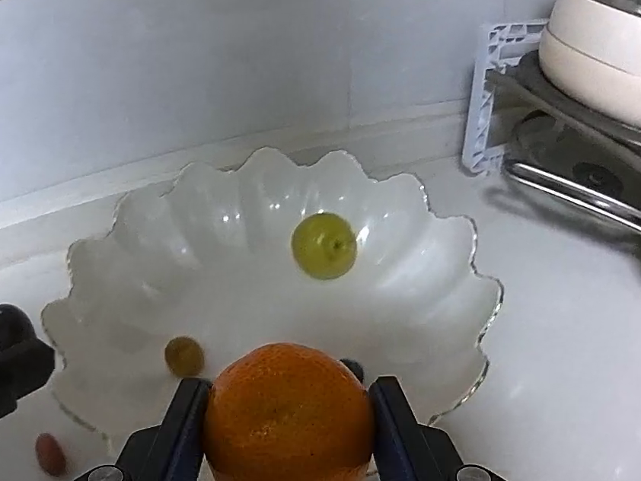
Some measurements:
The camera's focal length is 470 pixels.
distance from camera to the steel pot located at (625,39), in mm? 246 mm
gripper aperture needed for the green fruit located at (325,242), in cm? 5 cm
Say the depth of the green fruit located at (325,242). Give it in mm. 335 mm
